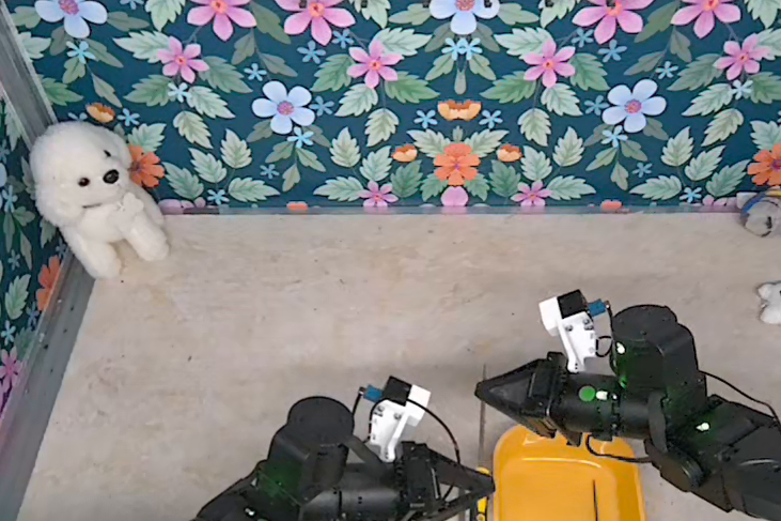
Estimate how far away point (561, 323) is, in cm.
78.9
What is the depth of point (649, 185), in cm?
123.6
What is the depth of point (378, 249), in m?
1.182
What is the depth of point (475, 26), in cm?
102.5
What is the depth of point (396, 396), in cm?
76.7
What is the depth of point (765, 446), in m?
0.608
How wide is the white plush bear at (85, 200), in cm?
12.6
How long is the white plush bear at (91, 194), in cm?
22.7
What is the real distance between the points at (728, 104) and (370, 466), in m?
0.784
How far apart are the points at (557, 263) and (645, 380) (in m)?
0.504
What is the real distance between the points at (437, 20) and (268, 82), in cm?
25.1
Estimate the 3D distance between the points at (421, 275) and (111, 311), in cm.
44.8
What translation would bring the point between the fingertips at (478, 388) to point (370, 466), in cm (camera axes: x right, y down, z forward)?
-10.3, 4.5, -15.3
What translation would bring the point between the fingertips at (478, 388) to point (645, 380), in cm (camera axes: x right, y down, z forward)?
13.3, -2.6, -13.9
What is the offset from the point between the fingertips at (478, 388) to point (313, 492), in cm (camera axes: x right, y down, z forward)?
-15.0, 6.5, -16.0
